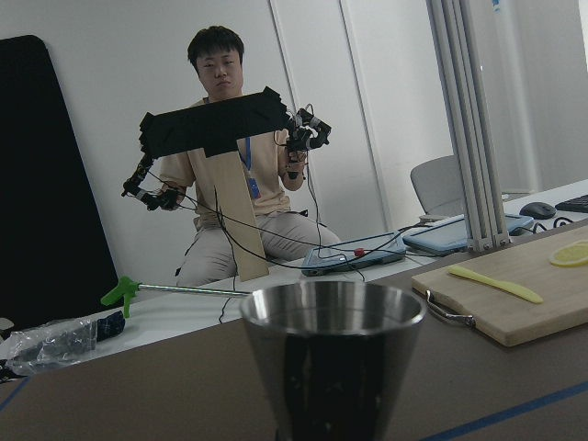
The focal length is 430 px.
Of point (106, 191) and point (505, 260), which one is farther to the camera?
point (106, 191)

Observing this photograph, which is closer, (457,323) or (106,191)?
(457,323)

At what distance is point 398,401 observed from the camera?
15.75 inches

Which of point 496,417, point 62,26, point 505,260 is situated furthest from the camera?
point 62,26

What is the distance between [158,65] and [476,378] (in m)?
2.447

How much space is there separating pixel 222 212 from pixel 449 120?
0.757 m

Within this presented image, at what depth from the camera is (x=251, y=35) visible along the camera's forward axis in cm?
250.8

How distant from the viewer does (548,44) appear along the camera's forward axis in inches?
93.02

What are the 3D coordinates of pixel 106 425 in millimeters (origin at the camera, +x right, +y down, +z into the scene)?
(-212, 228, 479)

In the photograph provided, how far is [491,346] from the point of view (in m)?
0.456

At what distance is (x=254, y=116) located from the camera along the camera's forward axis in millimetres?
1270

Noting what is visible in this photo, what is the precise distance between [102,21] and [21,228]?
1.205 m

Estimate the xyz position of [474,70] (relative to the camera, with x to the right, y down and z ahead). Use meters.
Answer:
(0.298, -0.253, 0.707)

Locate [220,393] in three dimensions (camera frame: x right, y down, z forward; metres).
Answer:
(-0.086, 0.196, 0.491)

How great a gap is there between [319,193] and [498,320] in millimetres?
2259

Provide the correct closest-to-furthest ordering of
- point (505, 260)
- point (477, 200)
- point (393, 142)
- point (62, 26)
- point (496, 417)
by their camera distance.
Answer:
point (496, 417)
point (505, 260)
point (477, 200)
point (62, 26)
point (393, 142)

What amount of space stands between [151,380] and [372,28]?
261.2 cm

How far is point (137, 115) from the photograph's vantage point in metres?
2.415

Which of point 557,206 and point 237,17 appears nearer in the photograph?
point 557,206

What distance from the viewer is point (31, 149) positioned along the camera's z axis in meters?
2.252

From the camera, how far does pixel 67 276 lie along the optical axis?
2344mm

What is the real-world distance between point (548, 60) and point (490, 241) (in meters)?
2.182

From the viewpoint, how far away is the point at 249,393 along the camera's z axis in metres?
0.476
